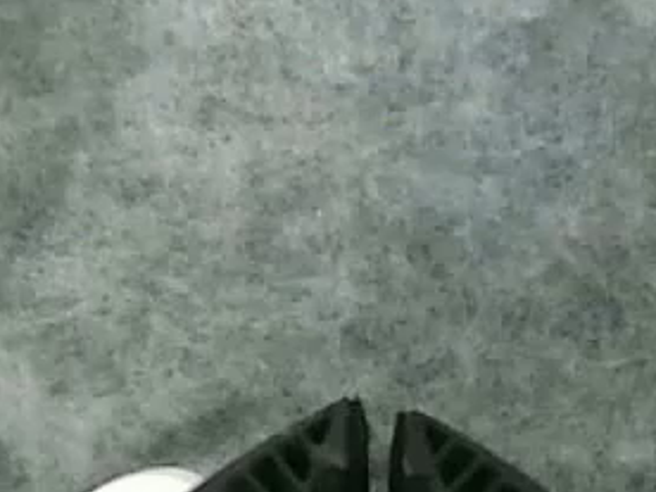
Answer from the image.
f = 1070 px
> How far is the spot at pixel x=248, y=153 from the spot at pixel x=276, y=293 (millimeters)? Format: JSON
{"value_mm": 20}
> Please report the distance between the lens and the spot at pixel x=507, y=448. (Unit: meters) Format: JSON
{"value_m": 0.140}
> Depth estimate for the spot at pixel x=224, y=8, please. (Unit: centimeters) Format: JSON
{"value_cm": 15.5}
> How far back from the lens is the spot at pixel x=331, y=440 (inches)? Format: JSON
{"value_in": 4.8}
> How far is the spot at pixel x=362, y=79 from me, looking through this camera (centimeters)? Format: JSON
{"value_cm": 15.1}
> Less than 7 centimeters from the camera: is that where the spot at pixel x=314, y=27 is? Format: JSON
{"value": false}
